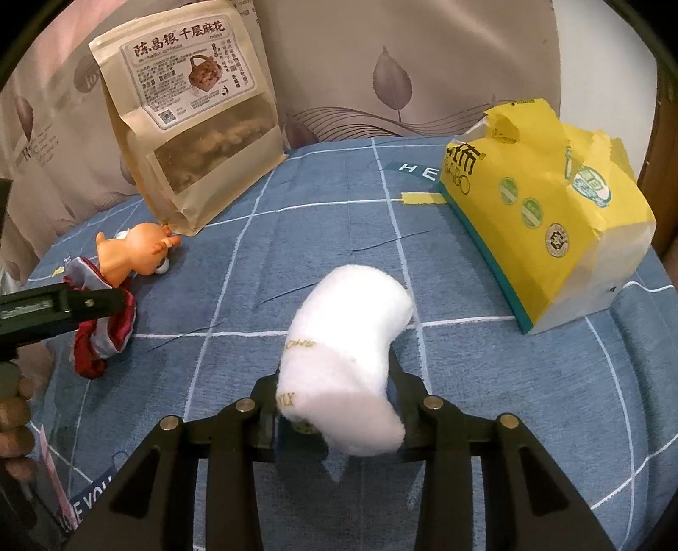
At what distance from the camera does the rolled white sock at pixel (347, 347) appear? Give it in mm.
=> 87 millimeters
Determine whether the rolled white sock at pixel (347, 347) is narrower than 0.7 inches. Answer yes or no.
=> no
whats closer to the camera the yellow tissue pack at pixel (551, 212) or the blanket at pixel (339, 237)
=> the yellow tissue pack
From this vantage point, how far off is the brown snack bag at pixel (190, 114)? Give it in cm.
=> 17.4 centimeters
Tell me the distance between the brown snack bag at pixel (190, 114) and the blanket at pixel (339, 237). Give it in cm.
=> 18.6 centimeters
